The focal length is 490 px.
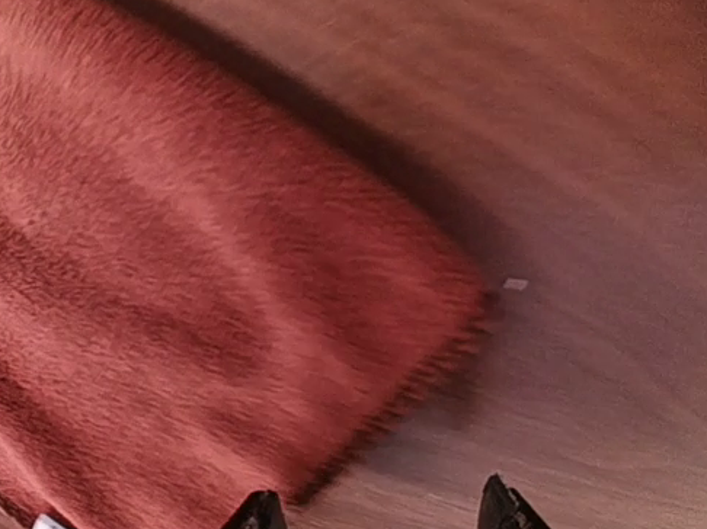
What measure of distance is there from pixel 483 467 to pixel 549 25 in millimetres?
98

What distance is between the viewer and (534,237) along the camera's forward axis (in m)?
0.090

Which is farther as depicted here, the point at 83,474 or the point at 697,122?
the point at 83,474

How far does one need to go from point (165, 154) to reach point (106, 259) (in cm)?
2.6

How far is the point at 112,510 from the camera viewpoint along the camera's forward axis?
0.386ft

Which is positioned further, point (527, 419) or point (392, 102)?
point (527, 419)

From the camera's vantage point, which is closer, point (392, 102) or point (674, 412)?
point (392, 102)

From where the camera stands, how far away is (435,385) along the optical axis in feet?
0.334

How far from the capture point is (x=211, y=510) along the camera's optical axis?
4.58 inches

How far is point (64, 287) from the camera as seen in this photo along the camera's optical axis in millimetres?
96

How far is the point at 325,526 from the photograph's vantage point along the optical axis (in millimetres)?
120

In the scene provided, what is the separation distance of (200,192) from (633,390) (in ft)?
0.346

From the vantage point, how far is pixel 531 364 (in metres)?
0.100

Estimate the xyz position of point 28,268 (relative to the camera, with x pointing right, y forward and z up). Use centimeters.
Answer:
(-7.3, 9.5, -0.1)

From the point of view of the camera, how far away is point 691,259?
0.295 feet

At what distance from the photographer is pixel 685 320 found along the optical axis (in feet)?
0.312

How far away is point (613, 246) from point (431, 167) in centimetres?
4.1

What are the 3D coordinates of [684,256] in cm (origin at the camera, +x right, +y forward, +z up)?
(7.1, 9.0, 0.1)

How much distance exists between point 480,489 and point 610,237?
0.228 feet

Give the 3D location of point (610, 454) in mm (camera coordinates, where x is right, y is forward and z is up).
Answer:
(66, 109, -50)

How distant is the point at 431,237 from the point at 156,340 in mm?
62
